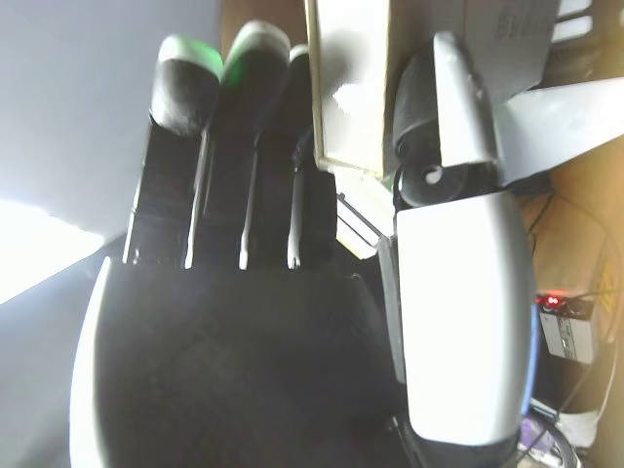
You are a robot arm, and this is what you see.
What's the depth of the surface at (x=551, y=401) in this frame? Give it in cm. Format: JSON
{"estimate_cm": 81.6}
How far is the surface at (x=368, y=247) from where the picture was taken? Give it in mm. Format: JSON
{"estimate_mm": 465}
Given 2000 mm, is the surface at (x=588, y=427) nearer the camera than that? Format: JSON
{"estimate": true}
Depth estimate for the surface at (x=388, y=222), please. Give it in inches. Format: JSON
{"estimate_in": 16.4}
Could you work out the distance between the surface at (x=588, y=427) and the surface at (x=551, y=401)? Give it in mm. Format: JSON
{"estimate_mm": 132}
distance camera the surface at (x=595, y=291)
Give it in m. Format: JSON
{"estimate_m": 0.671}
